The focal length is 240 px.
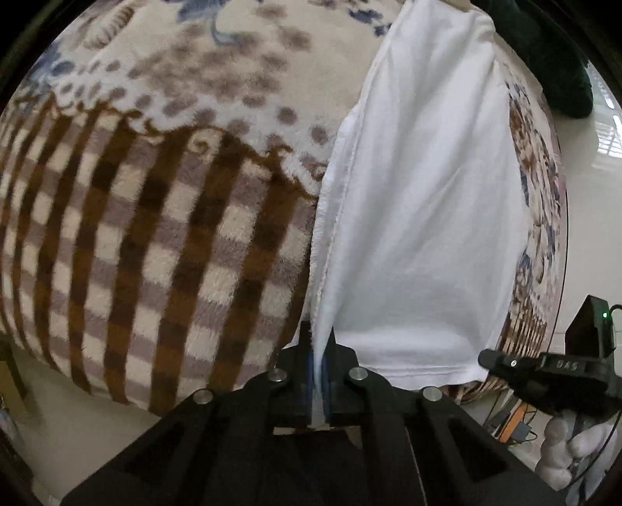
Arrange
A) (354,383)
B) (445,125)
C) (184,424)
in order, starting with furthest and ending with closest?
(445,125) > (354,383) > (184,424)

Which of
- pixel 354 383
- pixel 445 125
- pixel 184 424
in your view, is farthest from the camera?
pixel 445 125

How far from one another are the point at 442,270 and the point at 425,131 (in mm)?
98

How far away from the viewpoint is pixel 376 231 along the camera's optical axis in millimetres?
126

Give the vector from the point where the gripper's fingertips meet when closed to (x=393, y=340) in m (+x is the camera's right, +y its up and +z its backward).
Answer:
(0.051, -0.015, -0.011)

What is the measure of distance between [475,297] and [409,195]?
0.377ft

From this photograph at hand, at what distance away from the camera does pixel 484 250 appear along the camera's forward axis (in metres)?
0.17

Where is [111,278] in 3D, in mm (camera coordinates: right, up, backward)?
(-107, -8, -93)

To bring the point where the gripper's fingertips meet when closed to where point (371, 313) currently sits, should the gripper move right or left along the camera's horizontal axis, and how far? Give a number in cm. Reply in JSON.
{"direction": "right", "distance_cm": 3.3}

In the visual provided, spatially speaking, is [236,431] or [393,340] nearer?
[236,431]

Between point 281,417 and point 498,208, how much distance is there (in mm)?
234

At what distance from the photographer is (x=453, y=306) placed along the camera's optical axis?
161mm

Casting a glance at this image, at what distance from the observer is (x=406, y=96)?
0.401ft

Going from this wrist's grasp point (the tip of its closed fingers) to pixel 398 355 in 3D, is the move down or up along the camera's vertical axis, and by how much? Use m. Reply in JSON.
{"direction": "down", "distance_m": 0.026}

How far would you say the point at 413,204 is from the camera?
0.435ft

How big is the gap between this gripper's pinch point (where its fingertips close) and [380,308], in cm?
4.0

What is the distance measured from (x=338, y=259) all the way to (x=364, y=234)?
2.2cm

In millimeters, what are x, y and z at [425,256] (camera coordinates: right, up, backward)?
(73, 4, -145)

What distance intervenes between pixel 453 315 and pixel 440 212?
0.269 feet

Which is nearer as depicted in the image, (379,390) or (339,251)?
(379,390)

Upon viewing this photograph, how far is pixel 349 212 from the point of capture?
112 millimetres

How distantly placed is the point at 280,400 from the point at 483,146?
0.24m

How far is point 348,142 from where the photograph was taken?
0.11 metres

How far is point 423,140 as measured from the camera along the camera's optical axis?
0.13 m

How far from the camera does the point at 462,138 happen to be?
0.473 feet

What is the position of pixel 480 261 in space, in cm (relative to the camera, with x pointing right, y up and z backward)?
(14.2, 0.1, -16.8)

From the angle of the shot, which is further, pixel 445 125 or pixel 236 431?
pixel 445 125
